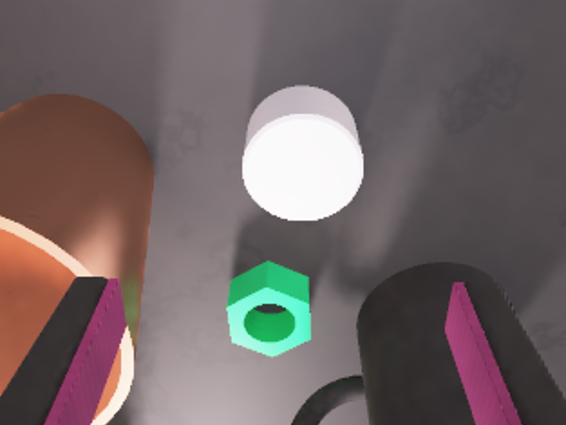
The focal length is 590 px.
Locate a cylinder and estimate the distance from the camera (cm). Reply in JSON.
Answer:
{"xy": [302, 154], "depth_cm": 18.5}

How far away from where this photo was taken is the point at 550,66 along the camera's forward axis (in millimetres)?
196

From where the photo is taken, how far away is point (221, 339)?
0.264 m

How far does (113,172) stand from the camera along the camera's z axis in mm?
172

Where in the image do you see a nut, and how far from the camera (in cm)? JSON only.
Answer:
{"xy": [263, 324], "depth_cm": 24.9}

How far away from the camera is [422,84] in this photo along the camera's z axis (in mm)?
200
